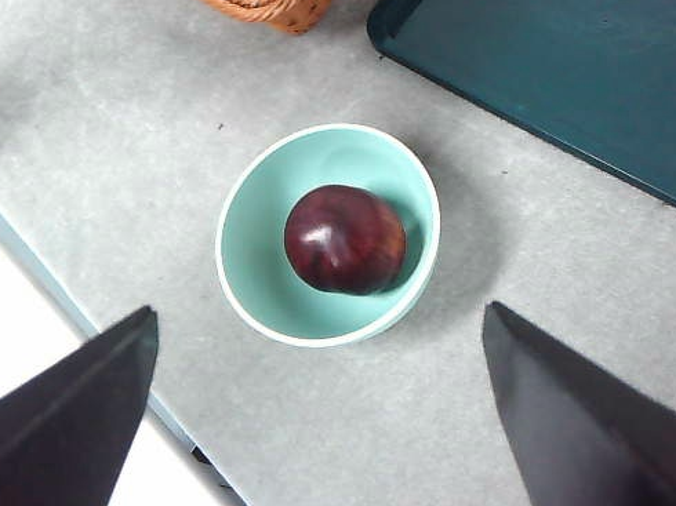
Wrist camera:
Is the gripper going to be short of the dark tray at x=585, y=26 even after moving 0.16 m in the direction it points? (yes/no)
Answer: Yes
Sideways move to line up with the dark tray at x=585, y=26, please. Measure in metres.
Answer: 0.158 m right
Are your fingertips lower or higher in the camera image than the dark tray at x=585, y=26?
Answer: Lower
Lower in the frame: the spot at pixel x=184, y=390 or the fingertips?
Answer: The spot at pixel x=184, y=390
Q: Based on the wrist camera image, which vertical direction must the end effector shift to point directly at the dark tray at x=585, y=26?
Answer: Up
